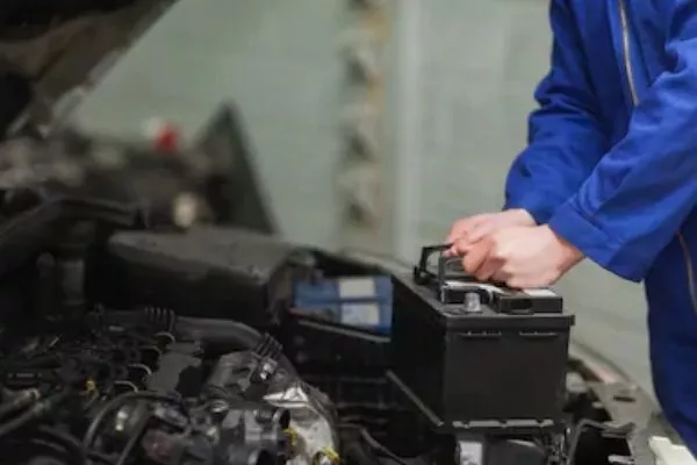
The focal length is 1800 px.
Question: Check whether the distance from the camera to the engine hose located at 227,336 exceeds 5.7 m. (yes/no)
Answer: No

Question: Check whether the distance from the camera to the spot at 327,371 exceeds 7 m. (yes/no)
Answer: No

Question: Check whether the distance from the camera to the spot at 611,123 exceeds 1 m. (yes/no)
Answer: Yes

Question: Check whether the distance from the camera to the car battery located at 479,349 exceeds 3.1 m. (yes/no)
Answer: No

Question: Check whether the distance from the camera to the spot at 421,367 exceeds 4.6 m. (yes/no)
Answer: No

